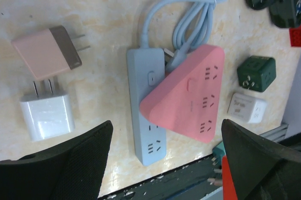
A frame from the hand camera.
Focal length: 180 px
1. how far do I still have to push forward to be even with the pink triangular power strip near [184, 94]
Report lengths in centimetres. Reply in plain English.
Estimated 7.3 cm.
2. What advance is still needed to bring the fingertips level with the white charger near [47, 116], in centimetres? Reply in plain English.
Estimated 2.0 cm.
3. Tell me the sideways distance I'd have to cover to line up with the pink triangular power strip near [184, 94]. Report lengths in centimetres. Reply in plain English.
Just about 2.1 cm right.
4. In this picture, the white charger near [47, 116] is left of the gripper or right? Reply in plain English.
Easy: left.
